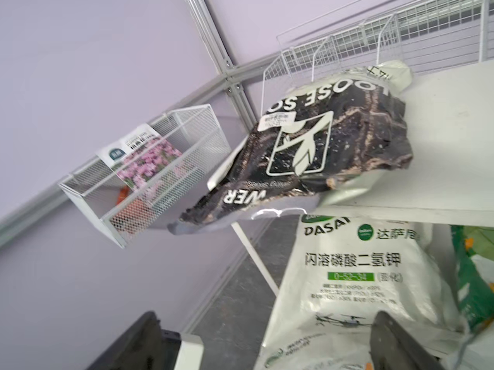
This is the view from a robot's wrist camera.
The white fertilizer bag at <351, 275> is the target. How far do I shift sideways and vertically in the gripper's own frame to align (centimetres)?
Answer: 9.5 centimetres to the right, 12.4 centimetres down
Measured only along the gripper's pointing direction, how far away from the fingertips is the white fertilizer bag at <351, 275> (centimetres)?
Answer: 14.8 centimetres
